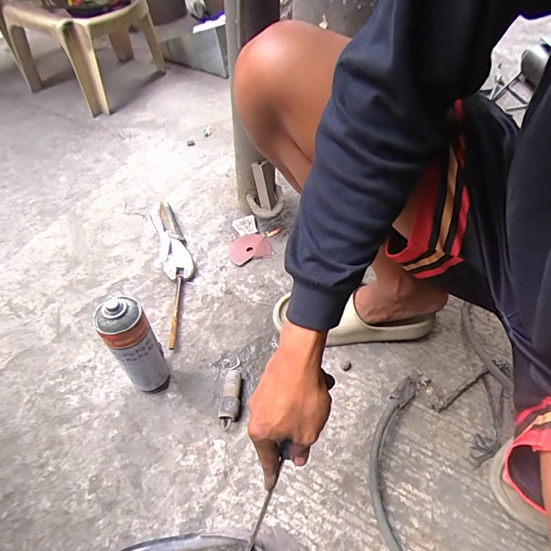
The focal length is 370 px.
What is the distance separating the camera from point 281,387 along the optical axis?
1.108ft

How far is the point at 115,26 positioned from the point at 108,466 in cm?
131.6

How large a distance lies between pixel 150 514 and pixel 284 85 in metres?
0.577

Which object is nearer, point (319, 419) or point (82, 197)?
point (319, 419)

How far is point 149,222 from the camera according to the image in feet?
2.900

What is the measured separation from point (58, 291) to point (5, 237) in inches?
10.86

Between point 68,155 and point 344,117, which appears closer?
point 344,117

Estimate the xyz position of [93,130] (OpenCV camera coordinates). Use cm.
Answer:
(-59.7, -47.6, 121.7)

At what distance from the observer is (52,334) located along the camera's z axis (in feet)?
2.329

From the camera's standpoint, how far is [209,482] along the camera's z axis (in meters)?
0.550

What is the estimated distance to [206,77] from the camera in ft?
4.796

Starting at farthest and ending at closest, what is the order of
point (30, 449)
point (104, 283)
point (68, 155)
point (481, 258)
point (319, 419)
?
point (68, 155), point (104, 283), point (30, 449), point (481, 258), point (319, 419)

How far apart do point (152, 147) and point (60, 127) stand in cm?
38.2

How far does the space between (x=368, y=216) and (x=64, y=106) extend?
4.628 ft

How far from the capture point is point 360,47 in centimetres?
28.5

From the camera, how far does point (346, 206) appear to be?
0.304 metres

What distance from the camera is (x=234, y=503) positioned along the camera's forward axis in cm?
53.0

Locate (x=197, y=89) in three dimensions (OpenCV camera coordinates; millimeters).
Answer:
(-290, -692, 1379)

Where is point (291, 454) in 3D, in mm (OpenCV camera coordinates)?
(17, 185, 383)

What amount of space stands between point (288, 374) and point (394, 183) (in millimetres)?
187

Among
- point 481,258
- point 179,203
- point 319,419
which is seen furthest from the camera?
point 179,203

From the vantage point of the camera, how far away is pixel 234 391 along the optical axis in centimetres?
61.0
